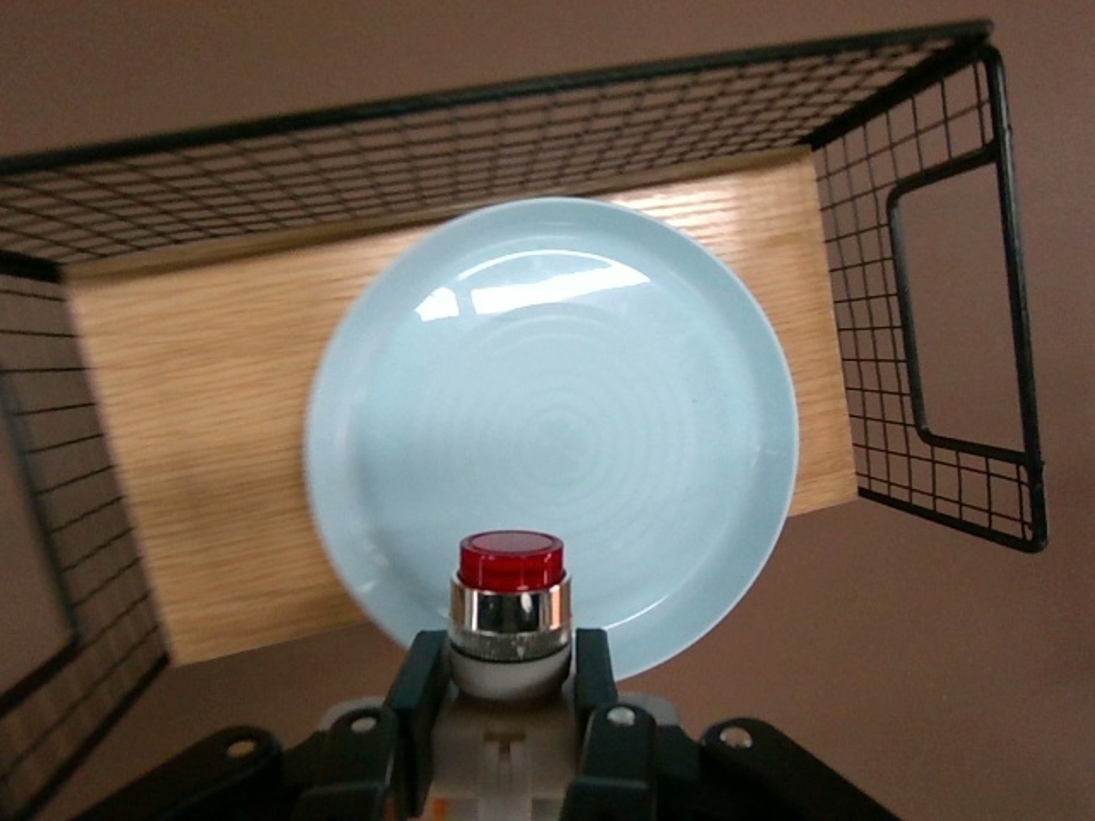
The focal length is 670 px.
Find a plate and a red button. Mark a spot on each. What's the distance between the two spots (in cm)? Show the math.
Plate: at (556, 368), depth ≈ 25.5 cm
Red button: at (500, 560), depth ≈ 14.3 cm
Gap in the image plane ≈ 5.1 cm
Depth gap = 25.5 − 14.3 = 11.2 cm
Total distance = √(gap in the image plane² + depth gap²) = √(5.1² + 11.2²) = 12.3 cm
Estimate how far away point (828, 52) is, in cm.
17.7
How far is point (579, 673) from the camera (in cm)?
13.7
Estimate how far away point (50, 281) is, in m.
0.231
